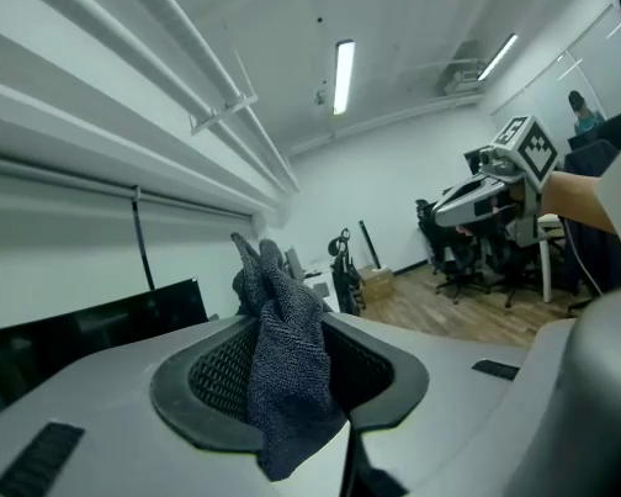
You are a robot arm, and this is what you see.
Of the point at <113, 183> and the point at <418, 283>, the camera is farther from the point at <418, 283>.
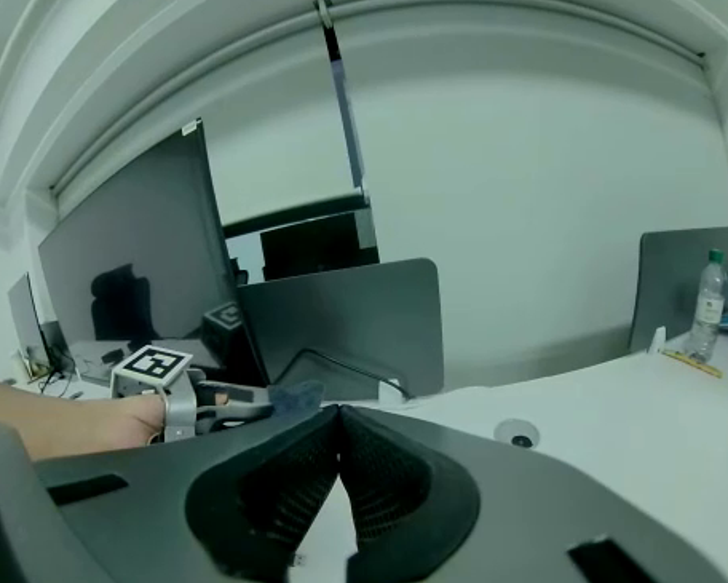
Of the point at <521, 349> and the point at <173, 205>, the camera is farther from the point at <521, 349>.
